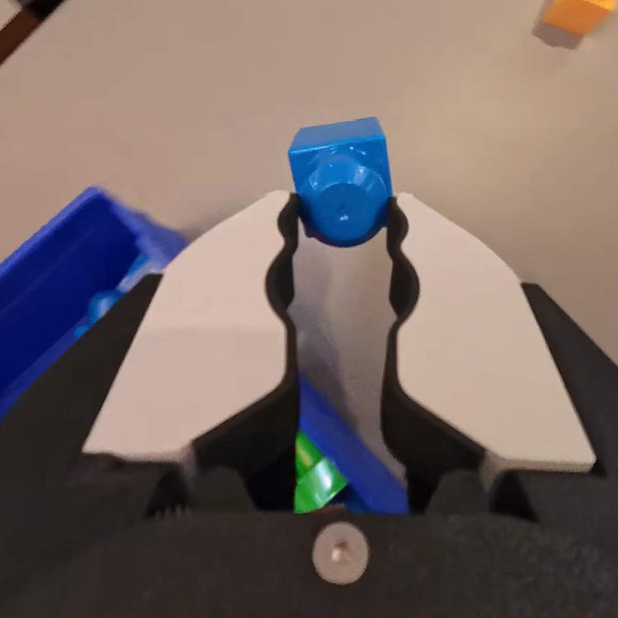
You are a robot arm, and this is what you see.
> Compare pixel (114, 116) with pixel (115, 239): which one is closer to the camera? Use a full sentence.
Between pixel (114, 116) and pixel (115, 239), the one more in the foreground is pixel (115, 239).
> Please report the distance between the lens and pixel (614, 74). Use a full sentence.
The depth of pixel (614, 74) is 277mm.
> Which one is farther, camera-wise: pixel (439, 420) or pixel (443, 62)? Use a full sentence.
Between pixel (439, 420) and pixel (443, 62), the greater distance from the camera belongs to pixel (443, 62).
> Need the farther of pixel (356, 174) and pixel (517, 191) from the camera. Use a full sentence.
Checking pixel (356, 174) against pixel (517, 191), the farther from the camera turns out to be pixel (517, 191).
